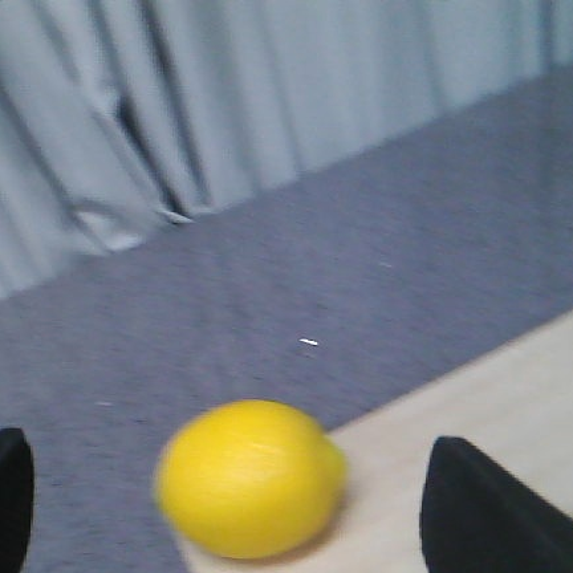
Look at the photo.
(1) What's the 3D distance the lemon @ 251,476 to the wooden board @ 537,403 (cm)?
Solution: Roughly 17.6 cm
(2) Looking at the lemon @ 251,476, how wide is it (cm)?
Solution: Roughly 7.5 cm
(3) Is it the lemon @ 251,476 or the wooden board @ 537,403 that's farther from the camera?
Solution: The wooden board
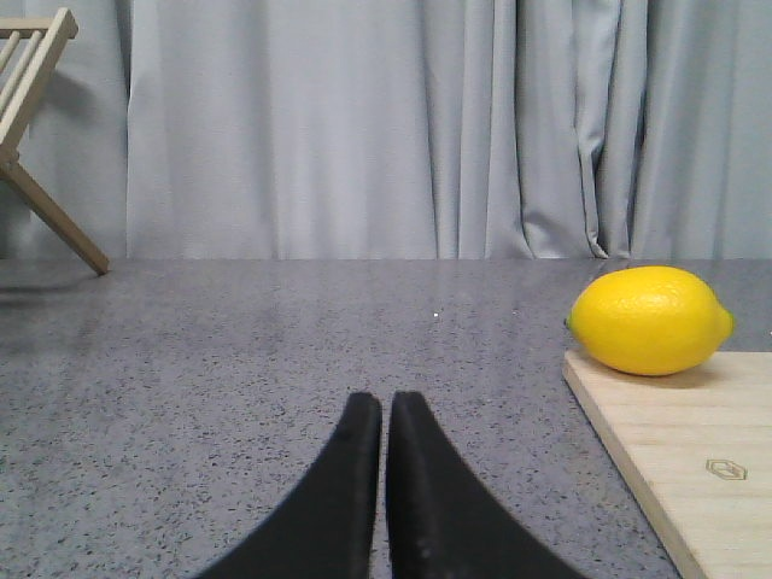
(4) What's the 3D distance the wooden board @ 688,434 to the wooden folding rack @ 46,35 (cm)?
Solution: Roughly 61.9 cm
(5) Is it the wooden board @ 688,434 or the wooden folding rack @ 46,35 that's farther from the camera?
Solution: The wooden folding rack
